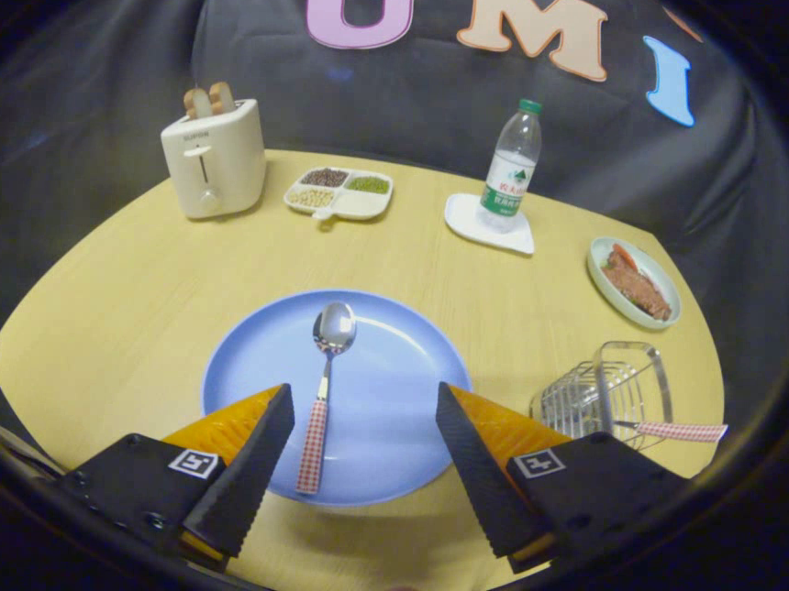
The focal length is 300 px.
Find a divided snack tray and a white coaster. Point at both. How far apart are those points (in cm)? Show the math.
Divided snack tray: pixel (321, 200), depth ≈ 43.1 cm
White coaster: pixel (464, 207), depth ≈ 46.8 cm
Offset in the image plane ≈ 22.7 cm
Depth offset = 46.8 - 43.1 = 3.7 cm
Distance = sqrt(offset in the image plane^2 + depth offset^2) = sqrt(22.7^2 + 3.7^2) = 23.0 cm
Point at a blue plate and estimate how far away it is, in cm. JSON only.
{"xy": [387, 456], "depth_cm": 18.3}
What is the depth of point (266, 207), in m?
0.435
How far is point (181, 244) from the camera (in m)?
0.357
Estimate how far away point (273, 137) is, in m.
0.698
